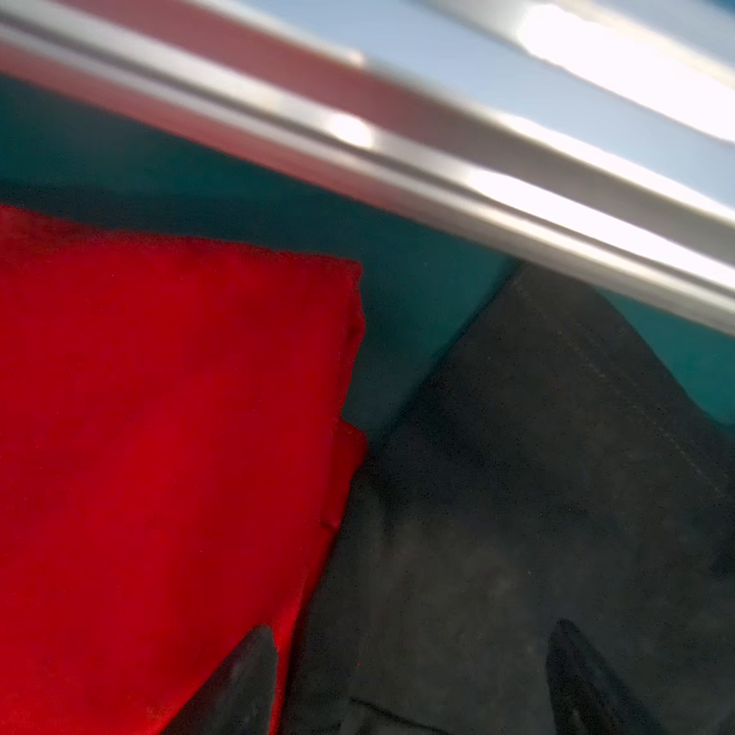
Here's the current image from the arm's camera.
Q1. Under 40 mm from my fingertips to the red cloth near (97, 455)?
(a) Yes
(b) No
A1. (b)

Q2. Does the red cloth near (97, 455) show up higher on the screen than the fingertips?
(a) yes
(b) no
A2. (a)

